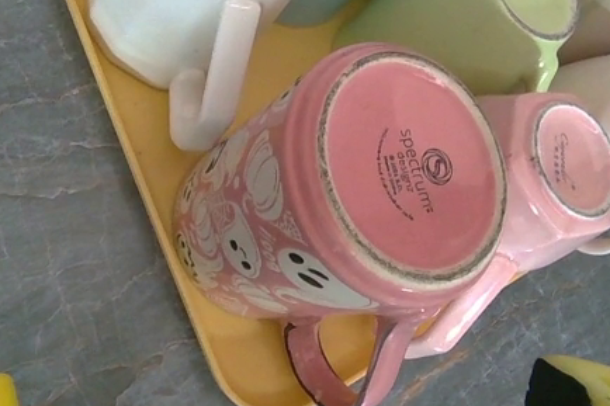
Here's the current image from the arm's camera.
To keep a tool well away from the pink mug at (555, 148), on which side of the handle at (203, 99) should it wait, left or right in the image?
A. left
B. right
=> A.
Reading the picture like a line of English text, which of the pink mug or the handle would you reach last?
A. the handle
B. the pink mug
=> B.
